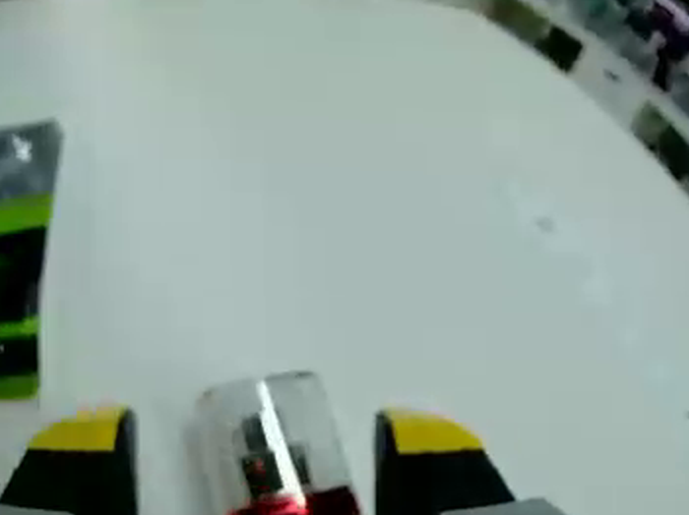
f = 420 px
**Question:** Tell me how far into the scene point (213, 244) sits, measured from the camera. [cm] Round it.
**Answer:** About 18 centimeters.

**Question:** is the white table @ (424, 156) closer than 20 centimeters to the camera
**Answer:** No.

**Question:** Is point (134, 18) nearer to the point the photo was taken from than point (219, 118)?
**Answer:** No.

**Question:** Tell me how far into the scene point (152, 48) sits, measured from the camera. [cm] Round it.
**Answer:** About 28 centimeters.

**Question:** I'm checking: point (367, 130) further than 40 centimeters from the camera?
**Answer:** No.

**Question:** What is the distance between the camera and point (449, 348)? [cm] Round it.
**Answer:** About 19 centimeters.

